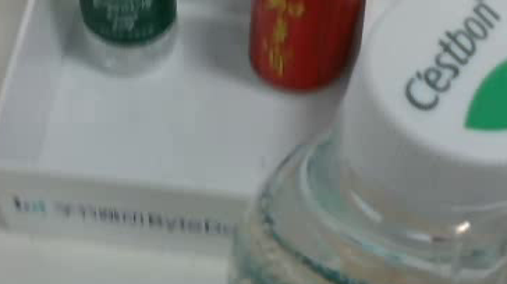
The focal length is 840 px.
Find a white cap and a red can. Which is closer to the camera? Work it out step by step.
White cap: at (464, 103), depth ≈ 11.1 cm
Red can: at (307, 22), depth ≈ 47.5 cm
Depths: 11.1 < 47.5
Answer: white cap
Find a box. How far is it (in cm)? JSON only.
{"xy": [155, 159], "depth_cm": 52.3}
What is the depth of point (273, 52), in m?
0.51
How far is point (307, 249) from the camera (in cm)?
14.0
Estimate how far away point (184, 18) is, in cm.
57.1
